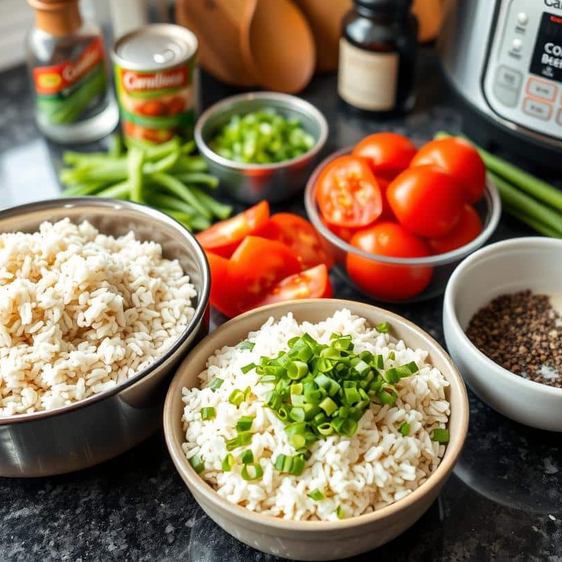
Need the farther of the dark brown glass bottle near column 378, row 45 and the surface at column 489, row 265 from the camera.
dark brown glass bottle near column 378, row 45
From this vantage point, how far off is the surface at column 132, row 271, in inches? No need to be exact.
34
From the surface at column 446, row 398, how far is the dark brown glass bottle near column 378, row 45, in inches? No need to be exact.
14
Tell me how far into the scene the glass spice bottle near column 64, row 56 sits, measured from the camera. Give it in inches. No need to be exact.
40
What's the camera depth reading for the glass bowl of tomato near column 389, row 238, in inches? No need to be exact.
36
What's the length of the vector from the glass bowl of tomato near column 389, row 238 to the glass spice bottle near column 64, row 56, in inches? No need to be exact.
13
Checking: how far is the surface at column 446, row 398 from my camera right now, in inches? No need to be exact.
32
Can you measure the surface at column 132, row 271 to the surface at column 330, row 62, in inches? No need to be exact.
15
